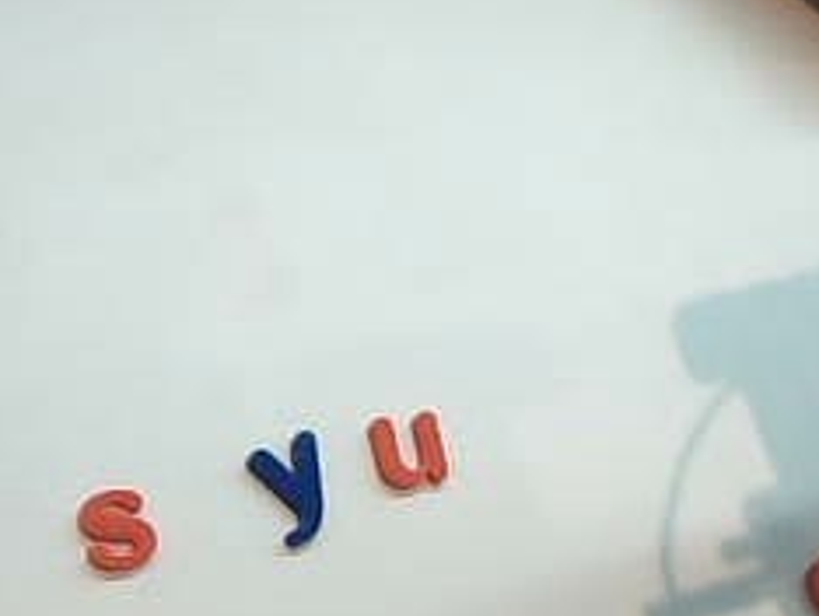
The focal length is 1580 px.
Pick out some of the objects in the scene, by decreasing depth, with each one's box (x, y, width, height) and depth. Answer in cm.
red letter: [368, 410, 80, 84], 50.8 cm
red letter: [77, 490, 81, 84], 46.2 cm

